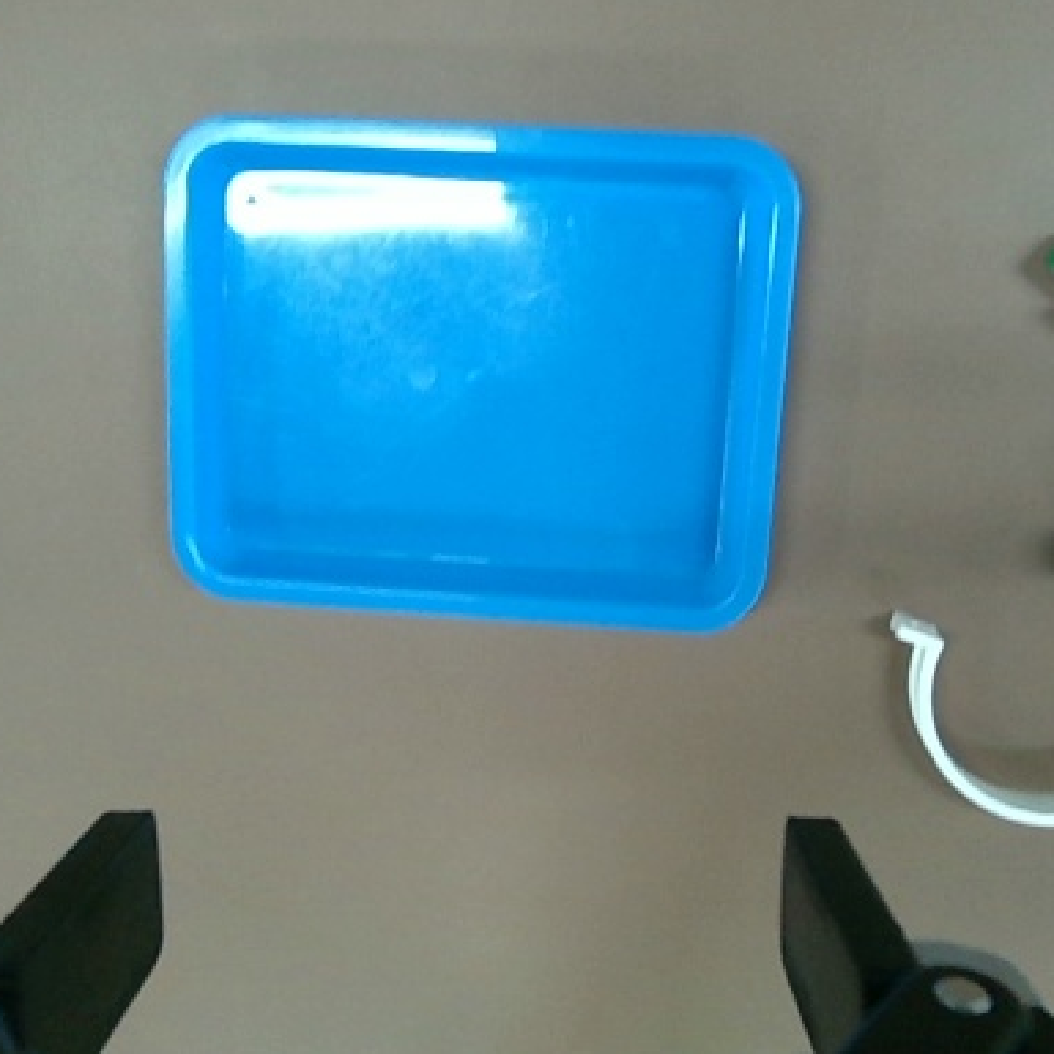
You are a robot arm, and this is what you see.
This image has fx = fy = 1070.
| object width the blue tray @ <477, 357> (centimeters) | 33.0 |
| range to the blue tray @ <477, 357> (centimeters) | 59.2 |
